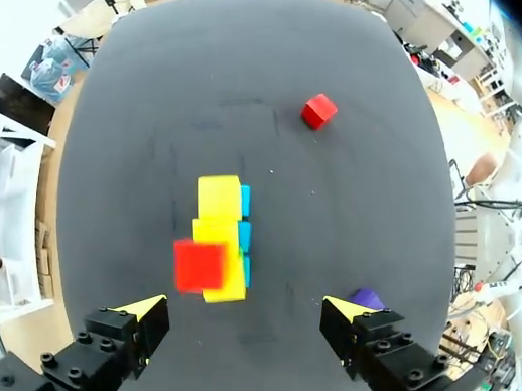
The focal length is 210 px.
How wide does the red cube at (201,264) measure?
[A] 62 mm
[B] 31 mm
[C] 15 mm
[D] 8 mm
[B]
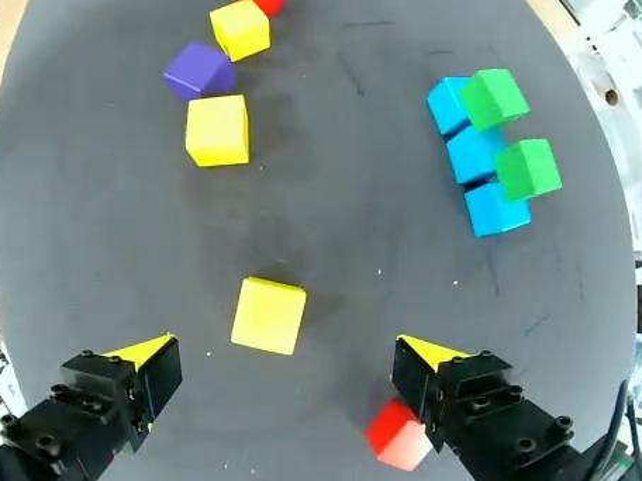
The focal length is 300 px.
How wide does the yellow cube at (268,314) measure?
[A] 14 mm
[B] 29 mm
[B]
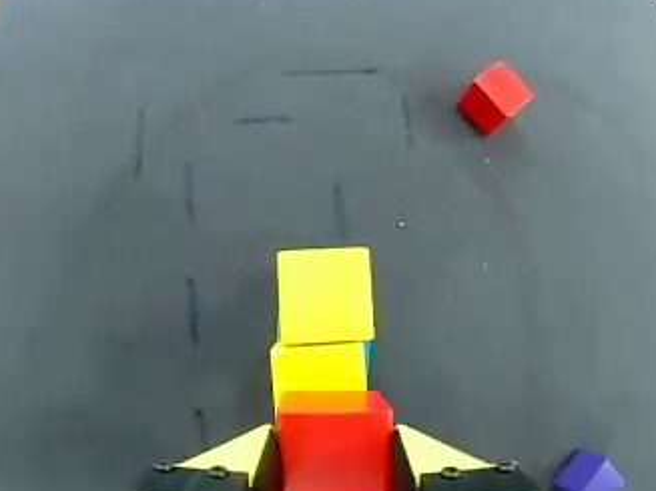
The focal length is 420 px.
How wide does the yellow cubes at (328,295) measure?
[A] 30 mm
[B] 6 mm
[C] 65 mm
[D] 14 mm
[A]
